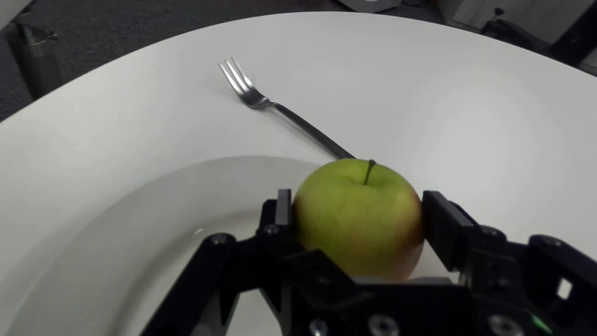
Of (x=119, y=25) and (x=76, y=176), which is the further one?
(x=119, y=25)

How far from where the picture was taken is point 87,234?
0.180 m

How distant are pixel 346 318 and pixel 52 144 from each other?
263 millimetres

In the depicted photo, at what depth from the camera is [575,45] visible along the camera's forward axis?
231.7 cm

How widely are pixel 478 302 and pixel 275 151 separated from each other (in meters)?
0.227

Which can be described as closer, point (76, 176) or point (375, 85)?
point (76, 176)

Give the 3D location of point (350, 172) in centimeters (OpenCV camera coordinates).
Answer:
(2.9, 0.2, 16.3)

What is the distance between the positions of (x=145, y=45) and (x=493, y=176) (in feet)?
5.652

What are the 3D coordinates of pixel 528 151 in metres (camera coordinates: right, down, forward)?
(0.289, -0.020, 0.393)

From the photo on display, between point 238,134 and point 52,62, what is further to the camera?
point 52,62

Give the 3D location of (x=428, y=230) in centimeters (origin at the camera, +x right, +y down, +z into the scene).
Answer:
(6.4, 3.0, 15.2)

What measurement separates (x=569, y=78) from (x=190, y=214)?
0.732 m

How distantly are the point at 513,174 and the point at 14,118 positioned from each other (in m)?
0.474

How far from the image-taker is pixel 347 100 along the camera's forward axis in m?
0.369

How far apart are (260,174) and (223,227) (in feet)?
0.154

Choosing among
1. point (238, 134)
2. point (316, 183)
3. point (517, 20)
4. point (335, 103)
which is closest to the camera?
point (316, 183)

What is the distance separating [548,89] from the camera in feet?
1.764

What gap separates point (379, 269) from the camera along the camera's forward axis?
13.7 centimetres

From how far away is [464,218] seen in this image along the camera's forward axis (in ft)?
0.434

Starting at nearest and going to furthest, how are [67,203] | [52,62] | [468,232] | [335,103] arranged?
[468,232], [67,203], [335,103], [52,62]

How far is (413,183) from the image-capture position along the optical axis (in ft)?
1.003

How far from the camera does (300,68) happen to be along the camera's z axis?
38.9 centimetres

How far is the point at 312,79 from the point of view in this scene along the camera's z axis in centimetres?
38.0
